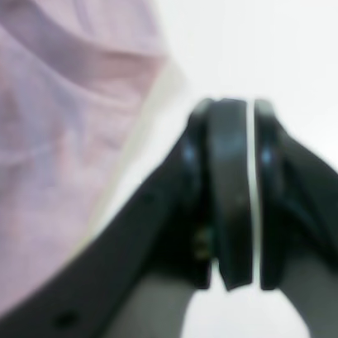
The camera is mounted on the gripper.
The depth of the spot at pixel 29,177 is 0.191 m.
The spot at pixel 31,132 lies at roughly 0.191 m from the camera.
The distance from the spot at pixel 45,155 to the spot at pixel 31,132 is 0.010 m.
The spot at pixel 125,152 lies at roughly 0.194 m from the camera.
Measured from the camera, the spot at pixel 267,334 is 0.198 m away.
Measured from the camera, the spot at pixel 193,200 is 0.095 m away.
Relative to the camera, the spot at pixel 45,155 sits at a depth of 0.191 m.
